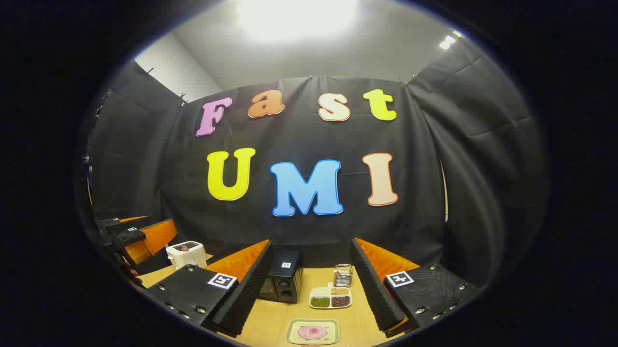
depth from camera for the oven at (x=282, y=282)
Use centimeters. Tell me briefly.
The camera sees the oven at (x=282, y=282) at a depth of 37.3 centimeters.

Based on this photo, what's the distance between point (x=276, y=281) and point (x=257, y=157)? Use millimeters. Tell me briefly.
The distance separating point (x=276, y=281) and point (x=257, y=157) is roughly 661 millimeters.

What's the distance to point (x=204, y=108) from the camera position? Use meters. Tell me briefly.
Measured from the camera, point (x=204, y=108) is 0.764 meters away.

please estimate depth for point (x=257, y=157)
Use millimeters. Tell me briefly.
Point (x=257, y=157) sits 785 millimeters from the camera.

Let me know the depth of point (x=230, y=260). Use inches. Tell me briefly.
From the viewpoint of this photo, point (x=230, y=260) is 3.7 inches away.

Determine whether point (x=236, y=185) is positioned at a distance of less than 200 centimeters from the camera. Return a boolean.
true

